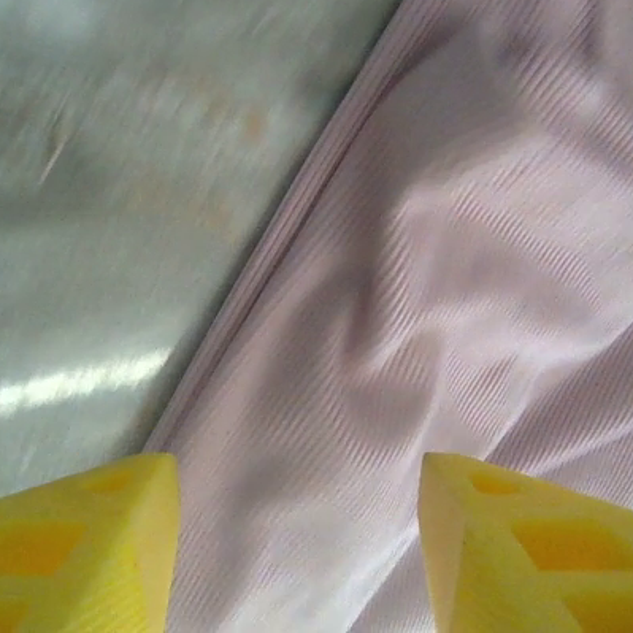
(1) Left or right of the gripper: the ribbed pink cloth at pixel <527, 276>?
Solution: right
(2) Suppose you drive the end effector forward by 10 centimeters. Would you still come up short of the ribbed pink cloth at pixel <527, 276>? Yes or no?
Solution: no
